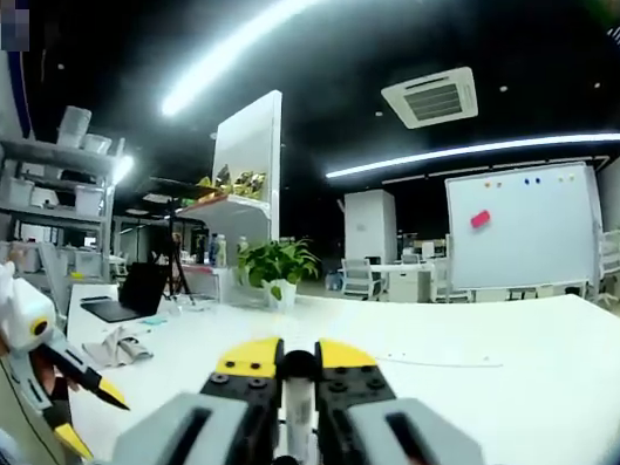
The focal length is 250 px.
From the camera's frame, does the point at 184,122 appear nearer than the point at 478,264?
No

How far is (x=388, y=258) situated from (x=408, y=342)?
5.375m

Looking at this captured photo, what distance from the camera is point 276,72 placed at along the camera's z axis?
6.774 feet

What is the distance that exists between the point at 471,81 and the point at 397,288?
2.626 meters

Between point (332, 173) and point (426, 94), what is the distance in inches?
113.03

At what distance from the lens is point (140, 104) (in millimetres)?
2225

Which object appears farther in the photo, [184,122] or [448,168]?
[448,168]

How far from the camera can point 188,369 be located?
1.343 feet

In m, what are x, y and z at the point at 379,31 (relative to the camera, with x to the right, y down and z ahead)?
(0.592, -1.647, 1.467)

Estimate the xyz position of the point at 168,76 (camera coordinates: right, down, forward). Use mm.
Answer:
(-1481, -1623, 1883)

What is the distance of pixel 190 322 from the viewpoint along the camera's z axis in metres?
0.758

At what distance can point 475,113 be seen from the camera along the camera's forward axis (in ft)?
7.086

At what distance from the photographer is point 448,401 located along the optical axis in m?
0.277

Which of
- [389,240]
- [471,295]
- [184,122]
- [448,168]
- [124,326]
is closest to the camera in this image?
[124,326]

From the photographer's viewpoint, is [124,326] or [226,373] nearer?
[226,373]

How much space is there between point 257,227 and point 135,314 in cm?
87.5

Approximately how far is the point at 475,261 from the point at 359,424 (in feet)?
4.284

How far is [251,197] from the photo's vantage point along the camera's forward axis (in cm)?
139.5

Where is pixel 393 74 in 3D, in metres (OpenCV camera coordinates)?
(0.855, -1.576, 2.008)

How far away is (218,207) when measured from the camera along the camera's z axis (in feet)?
4.355

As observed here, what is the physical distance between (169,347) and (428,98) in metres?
2.764

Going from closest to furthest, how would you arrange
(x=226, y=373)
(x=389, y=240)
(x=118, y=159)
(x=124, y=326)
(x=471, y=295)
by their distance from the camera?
(x=226, y=373)
(x=124, y=326)
(x=118, y=159)
(x=471, y=295)
(x=389, y=240)

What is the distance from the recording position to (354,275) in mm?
3542
